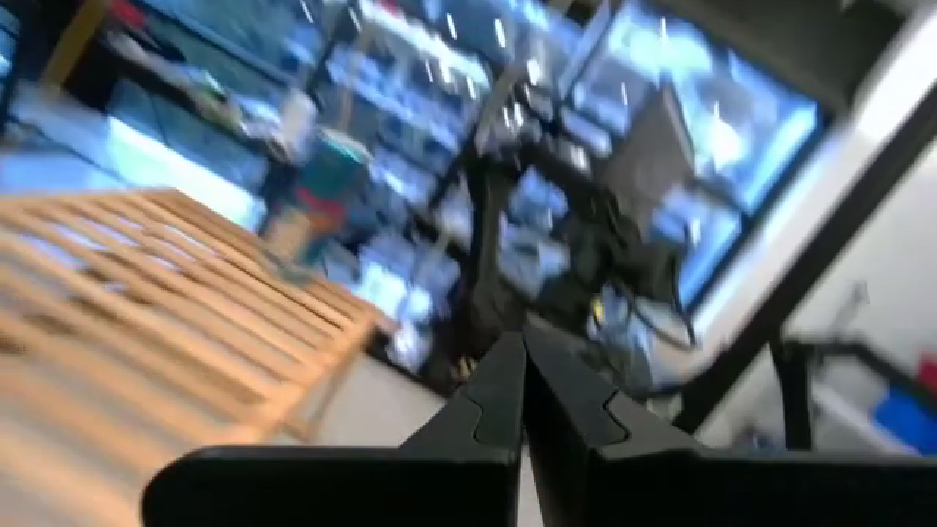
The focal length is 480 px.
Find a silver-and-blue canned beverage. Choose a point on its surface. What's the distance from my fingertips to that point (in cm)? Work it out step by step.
Where the fingertips would meet: pixel (516, 352), depth: about 11.0 cm
Silver-and-blue canned beverage: pixel (308, 217), depth: about 40.5 cm
Ahead = object depth - fingertip depth = 40.5 - 11.0 = 29.5 cm
Right of the fingertips: about -15.1 cm
Down from the fingertips: about -6.3 cm
Total distance = sqrt(ahead^2 + right^2 + down^2) = sqrt(29.5^2 + (-15.1)^2 + (-6.3)^2) = 33.7 cm
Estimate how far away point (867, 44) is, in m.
3.049
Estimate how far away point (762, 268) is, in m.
3.170
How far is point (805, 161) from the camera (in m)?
3.218
